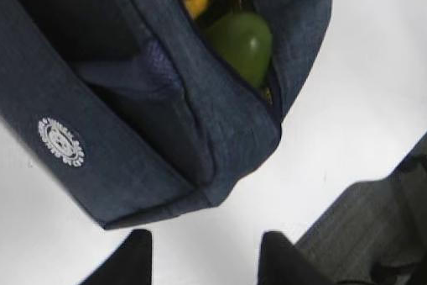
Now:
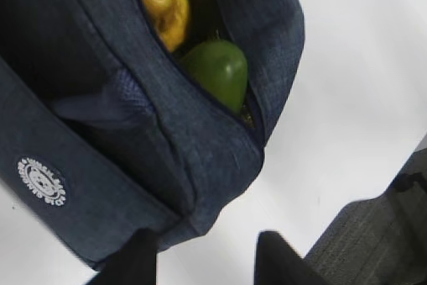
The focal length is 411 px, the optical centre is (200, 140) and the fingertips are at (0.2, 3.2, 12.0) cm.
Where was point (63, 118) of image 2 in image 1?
[88, 82]
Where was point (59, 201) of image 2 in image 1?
[77, 162]
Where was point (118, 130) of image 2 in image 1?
[143, 100]
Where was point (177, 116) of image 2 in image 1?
[203, 91]
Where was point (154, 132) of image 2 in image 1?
[181, 106]
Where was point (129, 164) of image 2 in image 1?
[150, 133]
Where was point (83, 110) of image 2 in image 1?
[109, 77]
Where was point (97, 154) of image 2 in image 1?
[119, 120]
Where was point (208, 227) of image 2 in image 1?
[222, 199]
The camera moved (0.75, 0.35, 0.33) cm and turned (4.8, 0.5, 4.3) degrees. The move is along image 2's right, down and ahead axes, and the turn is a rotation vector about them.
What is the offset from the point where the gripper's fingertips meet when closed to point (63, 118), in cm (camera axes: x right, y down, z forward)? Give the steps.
Same point in image 1: (88, 82)
Lens distortion: small
Corrected for the turn = (88, 82) rotated by (-4.8, -0.5, -4.3) degrees = (82, 125)
Disparity in x = 82 - 63 = 19 px
Pixels from centre = 82 - 200 = -118 px
Depth = (focal length · move right - pixels from centre · move ahead) / disparity = (411 · 0.75 - (-118) · 0.33) / 19 = (308.25 - (-38.94)) / 19 = 347.19 / 19 = 18.3 cm
Right of the camera = (x - centre x) · depth / focal length = (63 - 200) · 18.3 / 411 = -6.1 cm
Down from the camera = (y - centre y) · depth / focal length = (118 - 140) · 18.3 / 411 = -1.0 cm
Offset = (right, down, depth) - fingertips = (-6.1, -1.0, 18.3) - (0.2, 3.2, 12.0) = (-6.3, -4.2, 6.3) cm
Would closing now pinch that exact spot? no
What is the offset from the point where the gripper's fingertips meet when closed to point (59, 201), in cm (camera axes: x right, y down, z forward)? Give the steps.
Same point in image 1: (77, 162)
Lens distortion: small, but the shift is too small to rely on once the turn is undone
Depth ≈ 23.9 cm
Right of the camera = (x - centre x) · depth / focal length = (59 - 200) · 23.9 / 411 = -8.2 cm
Down from the camera = (y - centre y) · depth / focal length = (201 - 140) · 23.9 / 411 = 3.5 cm
Offset = (right, down, depth) - fingertips = (-8.2, 3.5, 23.9) - (0.2, 3.2, 12.0) = (-8.4, 0.3, 11.9) cm
Would closing now pinch that exact spot? no
